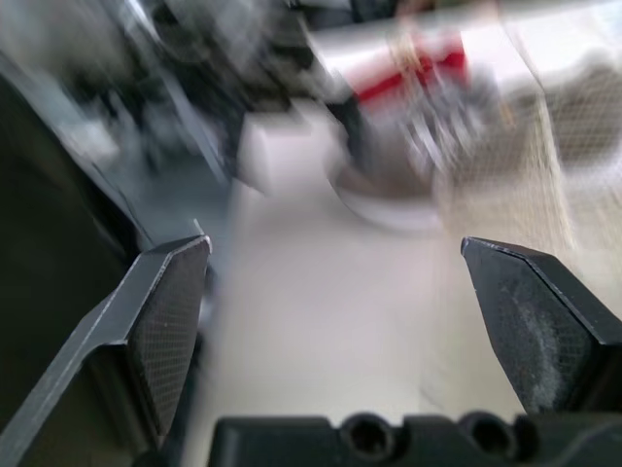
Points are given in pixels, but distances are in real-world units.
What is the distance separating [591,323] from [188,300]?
0.076 metres

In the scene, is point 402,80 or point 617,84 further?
point 402,80

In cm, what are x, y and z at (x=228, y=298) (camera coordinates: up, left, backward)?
(-6.2, 8.1, -36.8)

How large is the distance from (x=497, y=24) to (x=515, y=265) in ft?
1.889

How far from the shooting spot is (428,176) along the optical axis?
328 millimetres

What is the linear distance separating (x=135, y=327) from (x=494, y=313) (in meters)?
0.075

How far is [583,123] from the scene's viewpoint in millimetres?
292

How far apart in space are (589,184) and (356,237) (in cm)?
20.8

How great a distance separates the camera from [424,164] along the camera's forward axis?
327 millimetres

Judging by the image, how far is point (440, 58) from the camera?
1.433 ft

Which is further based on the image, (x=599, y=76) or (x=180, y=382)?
(x=599, y=76)

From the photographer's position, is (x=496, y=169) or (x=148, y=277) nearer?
(x=148, y=277)

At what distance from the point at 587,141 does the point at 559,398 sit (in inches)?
12.37

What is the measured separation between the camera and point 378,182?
0.339 metres

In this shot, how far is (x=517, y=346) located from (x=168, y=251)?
7.5 cm

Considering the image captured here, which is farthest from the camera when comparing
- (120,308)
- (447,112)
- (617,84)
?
(447,112)

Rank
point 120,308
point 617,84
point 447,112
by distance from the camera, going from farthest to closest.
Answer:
point 447,112 → point 617,84 → point 120,308

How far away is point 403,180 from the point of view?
13.04 inches

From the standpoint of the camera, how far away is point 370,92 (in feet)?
1.458

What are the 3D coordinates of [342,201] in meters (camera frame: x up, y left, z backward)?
(0.034, -0.031, -0.391)

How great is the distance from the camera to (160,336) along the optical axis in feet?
0.223

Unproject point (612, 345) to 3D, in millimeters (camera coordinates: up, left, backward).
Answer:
(-17, -46, -57)

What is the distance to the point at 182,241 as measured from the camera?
9.5cm
